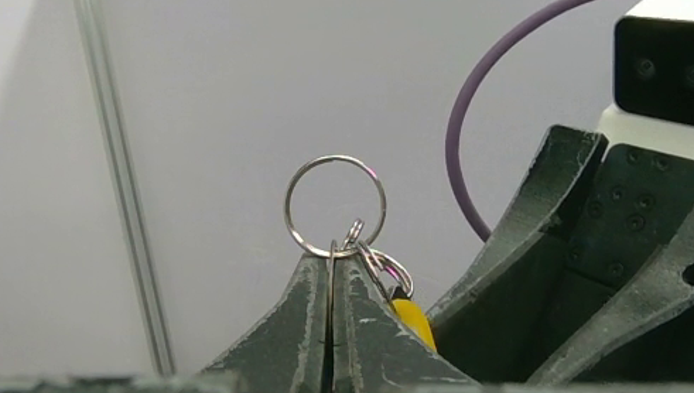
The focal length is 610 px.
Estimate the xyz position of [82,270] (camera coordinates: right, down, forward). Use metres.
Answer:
(-0.405, 0.114, 0.932)

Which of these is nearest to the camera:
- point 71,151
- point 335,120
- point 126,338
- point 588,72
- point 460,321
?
point 460,321

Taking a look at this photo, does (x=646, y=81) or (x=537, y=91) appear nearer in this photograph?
(x=646, y=81)

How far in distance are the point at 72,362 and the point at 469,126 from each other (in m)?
0.666

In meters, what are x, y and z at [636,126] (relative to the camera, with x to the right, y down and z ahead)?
(0.112, -0.027, 0.235)

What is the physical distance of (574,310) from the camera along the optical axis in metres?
0.217

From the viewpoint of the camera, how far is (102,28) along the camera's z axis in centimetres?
98.9

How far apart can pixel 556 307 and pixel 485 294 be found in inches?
1.86

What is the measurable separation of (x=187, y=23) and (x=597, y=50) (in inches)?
23.23

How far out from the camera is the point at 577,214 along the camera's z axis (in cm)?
22.1

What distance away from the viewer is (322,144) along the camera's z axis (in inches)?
35.04

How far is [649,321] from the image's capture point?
6.51 inches

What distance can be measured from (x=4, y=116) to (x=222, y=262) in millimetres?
381

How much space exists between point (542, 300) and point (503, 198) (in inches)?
23.96

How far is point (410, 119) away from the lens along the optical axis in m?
0.837

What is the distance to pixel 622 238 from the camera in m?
0.212

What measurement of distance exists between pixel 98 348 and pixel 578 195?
892 millimetres

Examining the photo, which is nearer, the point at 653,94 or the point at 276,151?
the point at 653,94

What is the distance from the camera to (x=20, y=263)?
0.837 metres

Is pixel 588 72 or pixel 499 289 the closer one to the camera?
pixel 499 289

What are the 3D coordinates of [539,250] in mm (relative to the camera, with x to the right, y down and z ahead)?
(64, 18, 205)

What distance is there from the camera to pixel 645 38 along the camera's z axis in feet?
0.725

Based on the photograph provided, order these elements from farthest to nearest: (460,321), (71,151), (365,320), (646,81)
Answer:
(71,151), (646,81), (460,321), (365,320)
